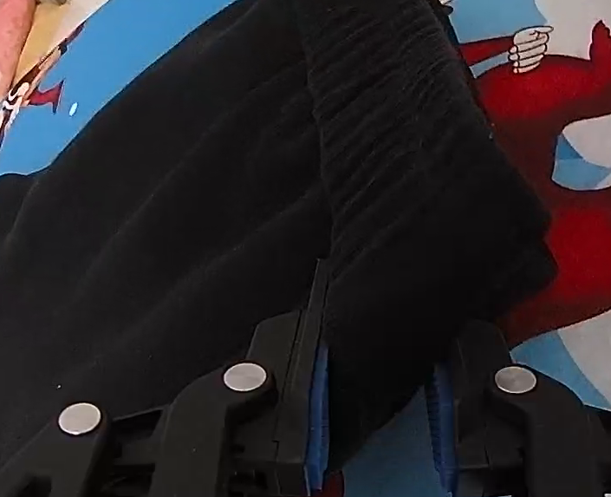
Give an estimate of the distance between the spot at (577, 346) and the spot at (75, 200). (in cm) About 26.3 centimeters, straight-line.
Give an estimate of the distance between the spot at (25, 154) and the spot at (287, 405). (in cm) About 50.0 centimeters, straight-line.
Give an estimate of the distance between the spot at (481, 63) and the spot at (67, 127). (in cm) About 37.4 centimeters, straight-line.
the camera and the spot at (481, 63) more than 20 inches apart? no
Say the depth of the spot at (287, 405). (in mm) I'd say 84 millimeters.
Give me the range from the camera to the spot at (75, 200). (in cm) 29.0 centimeters, roughly.
